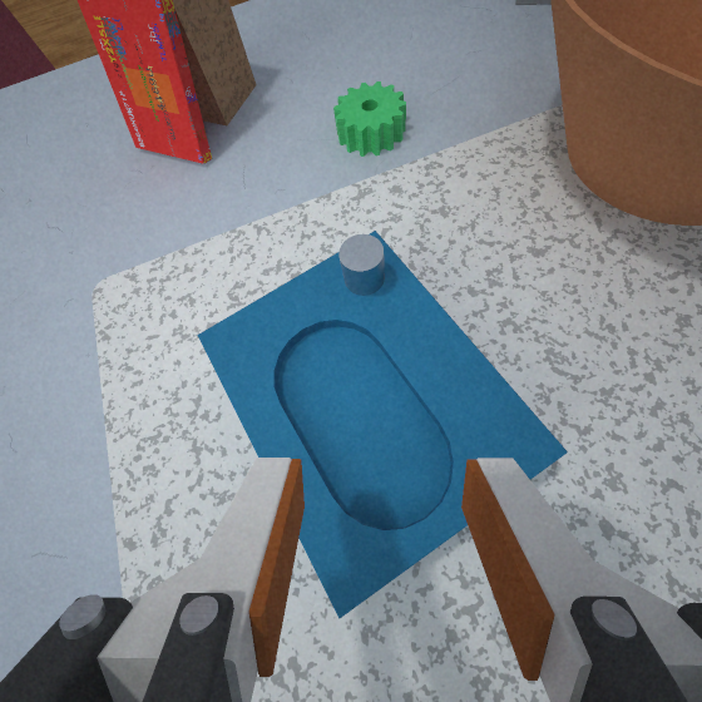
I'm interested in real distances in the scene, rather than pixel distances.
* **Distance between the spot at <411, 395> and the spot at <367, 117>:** 7.0 inches
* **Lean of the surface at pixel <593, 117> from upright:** 27°
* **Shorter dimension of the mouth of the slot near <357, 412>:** 1.8 inches
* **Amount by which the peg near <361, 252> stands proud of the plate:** 0.7 inches
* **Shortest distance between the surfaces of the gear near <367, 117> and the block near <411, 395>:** 3.5 inches
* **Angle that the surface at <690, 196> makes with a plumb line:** 27°
